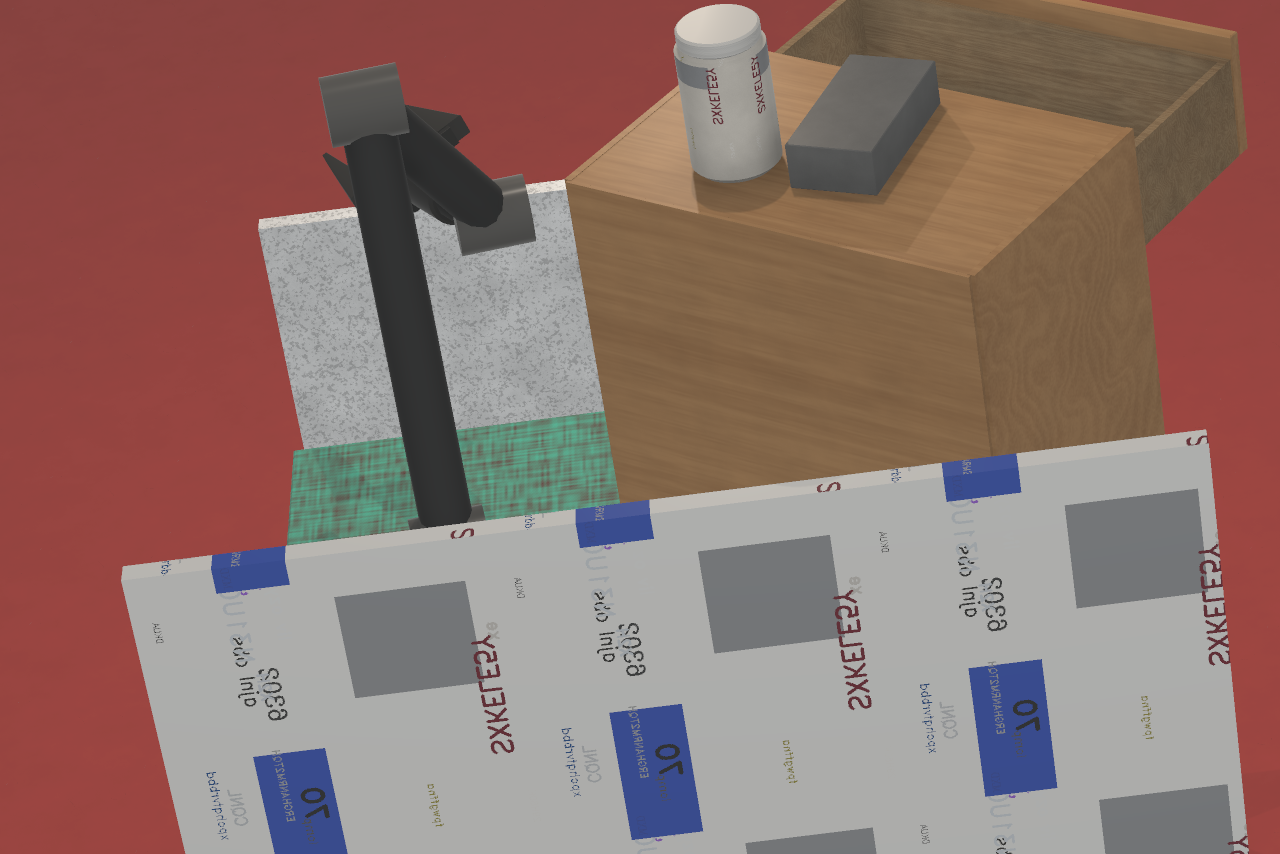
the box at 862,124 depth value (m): 4.42
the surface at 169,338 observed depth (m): 6.82
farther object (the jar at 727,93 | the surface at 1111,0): surface at 1111,0
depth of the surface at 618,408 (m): 4.61
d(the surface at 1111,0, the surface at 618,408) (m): 2.76
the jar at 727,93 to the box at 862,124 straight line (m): 0.12
